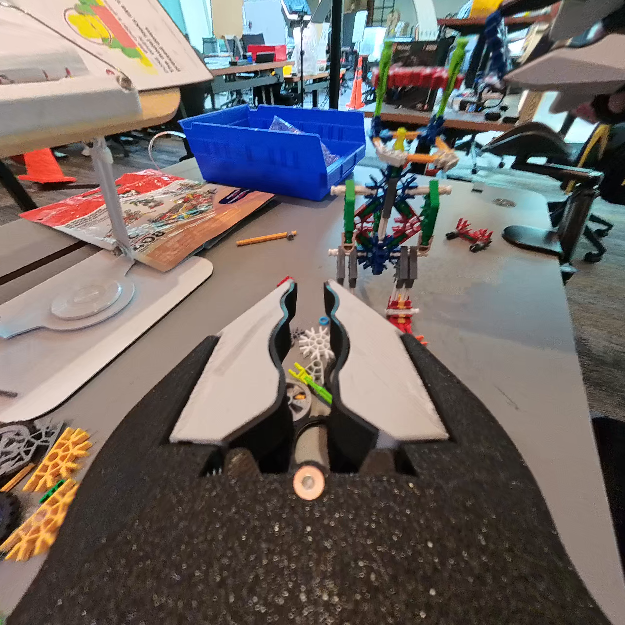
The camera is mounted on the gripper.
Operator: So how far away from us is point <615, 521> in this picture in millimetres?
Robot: Point <615, 521> sits about 205 mm away.
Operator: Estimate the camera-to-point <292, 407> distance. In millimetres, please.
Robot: Approximately 203 mm.
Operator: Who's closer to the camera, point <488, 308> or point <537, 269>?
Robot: That would be point <488, 308>.
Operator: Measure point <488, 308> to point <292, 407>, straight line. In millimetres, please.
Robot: Best guess: 228 mm.
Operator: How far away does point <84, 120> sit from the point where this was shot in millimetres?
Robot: 196 mm or so.
